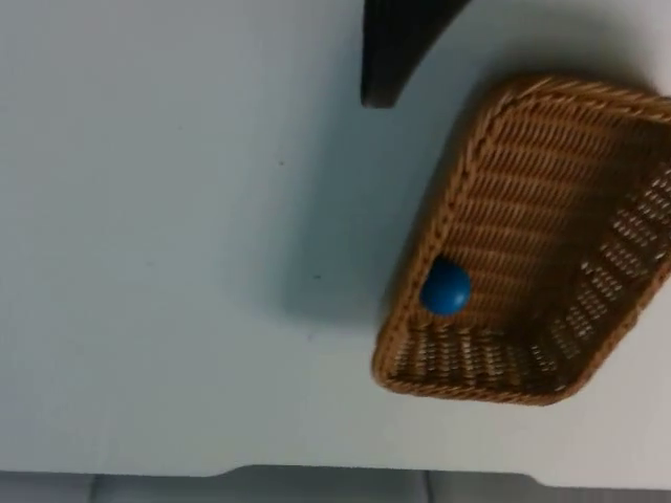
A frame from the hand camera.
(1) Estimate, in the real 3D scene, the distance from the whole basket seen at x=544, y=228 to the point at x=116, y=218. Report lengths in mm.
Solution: 340
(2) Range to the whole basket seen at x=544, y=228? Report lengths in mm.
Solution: 525
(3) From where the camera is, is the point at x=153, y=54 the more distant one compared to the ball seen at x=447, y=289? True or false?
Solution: False.
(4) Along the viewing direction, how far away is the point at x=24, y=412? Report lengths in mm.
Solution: 641
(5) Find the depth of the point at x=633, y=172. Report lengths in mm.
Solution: 493
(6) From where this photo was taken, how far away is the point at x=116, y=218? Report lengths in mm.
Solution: 492
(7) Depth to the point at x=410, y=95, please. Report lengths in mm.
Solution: 443
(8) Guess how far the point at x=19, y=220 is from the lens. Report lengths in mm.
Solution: 486
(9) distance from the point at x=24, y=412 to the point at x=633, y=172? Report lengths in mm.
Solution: 600
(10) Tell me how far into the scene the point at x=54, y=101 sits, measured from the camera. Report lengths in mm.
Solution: 424
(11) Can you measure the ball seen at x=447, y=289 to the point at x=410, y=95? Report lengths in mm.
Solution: 160
